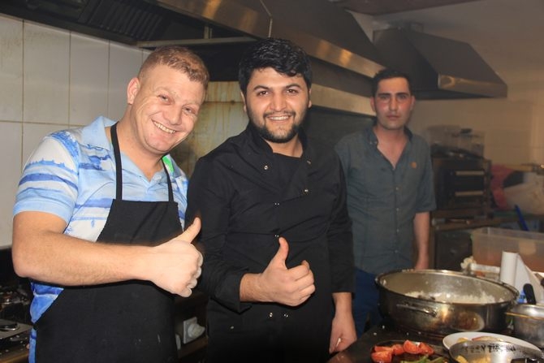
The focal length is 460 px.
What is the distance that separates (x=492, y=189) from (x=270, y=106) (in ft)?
13.0

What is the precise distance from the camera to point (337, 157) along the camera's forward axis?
181cm

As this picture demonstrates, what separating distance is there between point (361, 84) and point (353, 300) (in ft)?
4.92

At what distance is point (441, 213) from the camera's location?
3.63 metres

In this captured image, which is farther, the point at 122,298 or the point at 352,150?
the point at 352,150

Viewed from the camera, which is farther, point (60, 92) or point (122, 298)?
point (60, 92)

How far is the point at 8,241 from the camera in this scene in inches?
75.8

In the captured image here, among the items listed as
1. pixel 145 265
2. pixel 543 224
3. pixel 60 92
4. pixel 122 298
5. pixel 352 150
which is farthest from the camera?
pixel 543 224

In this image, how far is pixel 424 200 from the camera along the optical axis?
2.58 m

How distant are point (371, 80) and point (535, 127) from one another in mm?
3036

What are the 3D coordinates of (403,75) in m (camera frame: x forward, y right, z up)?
(2.53, 0.73, 0.59)

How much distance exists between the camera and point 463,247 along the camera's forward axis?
3627 mm

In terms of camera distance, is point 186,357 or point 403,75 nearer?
point 186,357

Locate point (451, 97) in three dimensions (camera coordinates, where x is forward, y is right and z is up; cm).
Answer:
(435, 169, 79)

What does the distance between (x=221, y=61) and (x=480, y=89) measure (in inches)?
98.6

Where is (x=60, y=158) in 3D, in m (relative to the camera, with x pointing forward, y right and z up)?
(1.08, -0.49, 0.05)

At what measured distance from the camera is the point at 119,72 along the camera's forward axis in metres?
2.38

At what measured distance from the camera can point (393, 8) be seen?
340 centimetres

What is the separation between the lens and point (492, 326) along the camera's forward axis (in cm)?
134

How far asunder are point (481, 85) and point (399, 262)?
7.14 ft

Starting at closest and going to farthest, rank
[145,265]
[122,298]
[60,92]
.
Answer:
[145,265] < [122,298] < [60,92]

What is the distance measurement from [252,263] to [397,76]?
151cm

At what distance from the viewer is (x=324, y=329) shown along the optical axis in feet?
5.37
